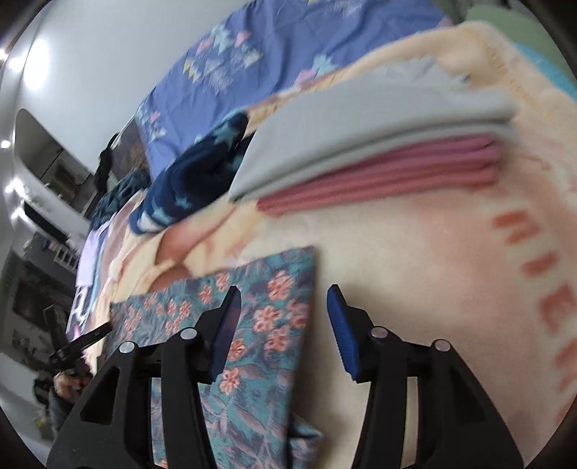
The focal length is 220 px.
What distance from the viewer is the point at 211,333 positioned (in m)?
0.076

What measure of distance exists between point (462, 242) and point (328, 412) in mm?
116

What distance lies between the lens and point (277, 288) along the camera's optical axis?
0.474ft

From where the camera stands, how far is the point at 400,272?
109 mm

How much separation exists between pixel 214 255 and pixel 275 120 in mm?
156

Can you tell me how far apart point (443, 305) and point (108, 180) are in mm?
1707

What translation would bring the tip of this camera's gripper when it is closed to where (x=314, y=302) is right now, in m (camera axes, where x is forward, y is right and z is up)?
(0.002, 0.017, -0.005)

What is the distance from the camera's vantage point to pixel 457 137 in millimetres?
87

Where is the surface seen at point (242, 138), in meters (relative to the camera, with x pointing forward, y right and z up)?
(0.357, -0.074, 0.167)

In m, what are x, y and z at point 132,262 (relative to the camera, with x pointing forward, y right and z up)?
(0.404, -0.338, -0.062)

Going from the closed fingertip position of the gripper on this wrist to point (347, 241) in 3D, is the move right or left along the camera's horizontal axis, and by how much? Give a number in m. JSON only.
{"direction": "right", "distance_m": 0.039}

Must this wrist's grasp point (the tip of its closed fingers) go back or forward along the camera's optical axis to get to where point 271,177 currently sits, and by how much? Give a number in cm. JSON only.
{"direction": "forward", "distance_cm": 2.6}

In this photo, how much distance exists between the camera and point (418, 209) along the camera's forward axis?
12.1 cm

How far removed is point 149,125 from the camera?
87.8 cm

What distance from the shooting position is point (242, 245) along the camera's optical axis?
0.664 ft

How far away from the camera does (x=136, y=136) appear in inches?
36.64

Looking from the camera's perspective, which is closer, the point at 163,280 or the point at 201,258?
the point at 201,258

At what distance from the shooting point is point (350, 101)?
15.8 centimetres

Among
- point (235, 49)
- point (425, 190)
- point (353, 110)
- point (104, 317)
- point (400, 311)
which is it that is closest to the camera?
point (400, 311)

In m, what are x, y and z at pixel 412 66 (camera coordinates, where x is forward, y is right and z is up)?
(0.191, 0.167, 0.221)

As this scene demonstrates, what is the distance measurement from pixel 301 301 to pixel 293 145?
0.358ft

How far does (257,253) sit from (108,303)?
0.478 m

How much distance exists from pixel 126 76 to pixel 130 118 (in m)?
0.285

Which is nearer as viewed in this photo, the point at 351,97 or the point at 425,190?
the point at 425,190

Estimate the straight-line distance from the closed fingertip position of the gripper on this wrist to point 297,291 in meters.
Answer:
0.008

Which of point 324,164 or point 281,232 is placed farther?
point 281,232

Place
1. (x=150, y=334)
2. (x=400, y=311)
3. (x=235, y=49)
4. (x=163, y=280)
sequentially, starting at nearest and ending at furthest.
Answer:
(x=400, y=311)
(x=150, y=334)
(x=163, y=280)
(x=235, y=49)
